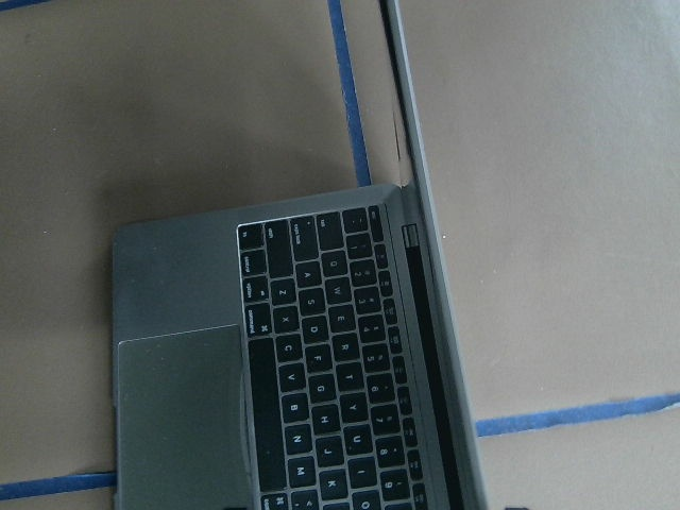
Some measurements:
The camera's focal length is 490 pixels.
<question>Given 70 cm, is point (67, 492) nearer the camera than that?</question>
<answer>yes</answer>
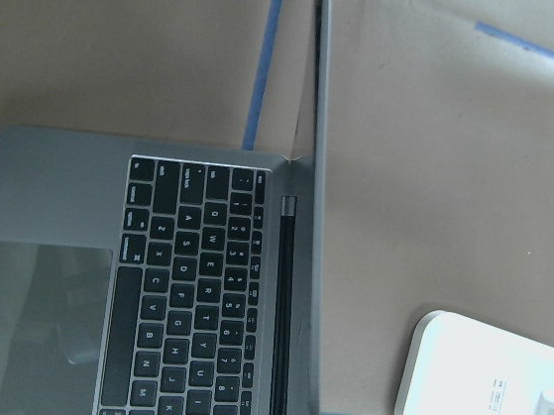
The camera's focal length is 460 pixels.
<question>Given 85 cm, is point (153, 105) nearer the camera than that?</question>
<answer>yes</answer>
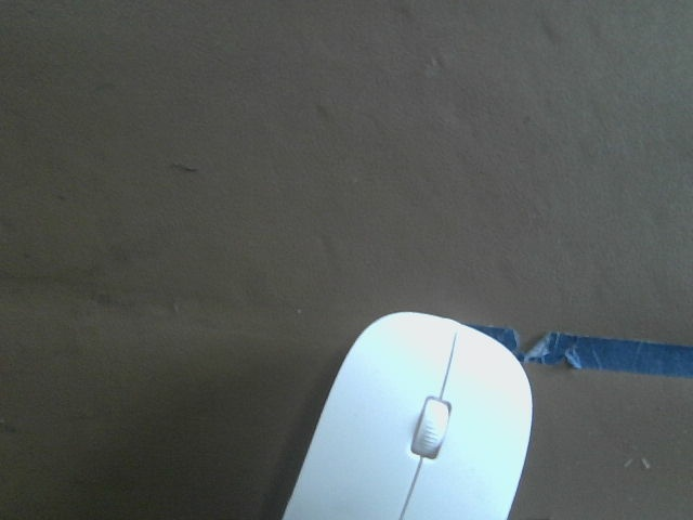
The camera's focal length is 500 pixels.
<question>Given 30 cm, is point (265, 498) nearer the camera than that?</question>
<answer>yes</answer>
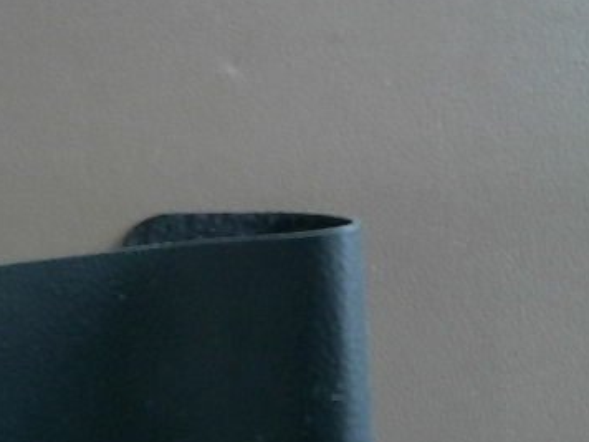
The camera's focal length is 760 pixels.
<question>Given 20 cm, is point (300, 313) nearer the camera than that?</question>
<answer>yes</answer>
